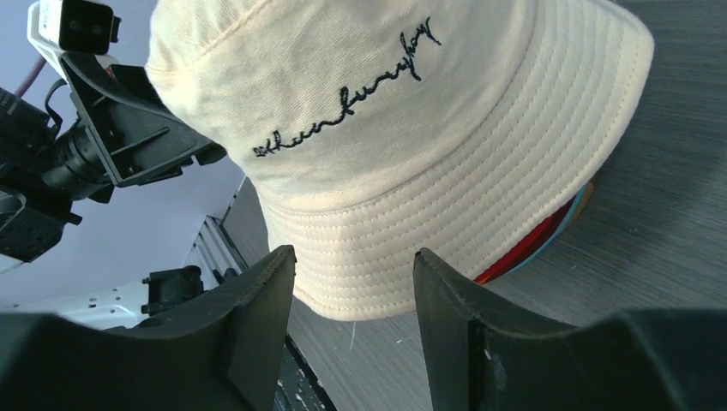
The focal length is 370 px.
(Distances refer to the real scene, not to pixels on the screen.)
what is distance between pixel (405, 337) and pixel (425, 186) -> 0.261 metres
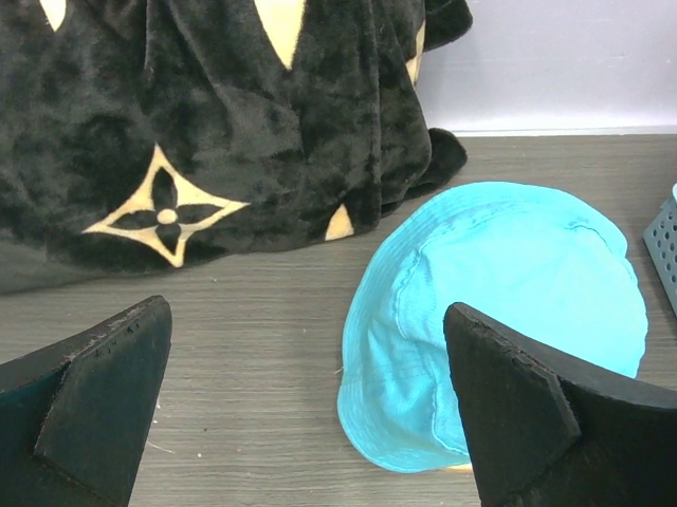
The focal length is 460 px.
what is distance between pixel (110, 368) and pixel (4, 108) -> 0.333 metres
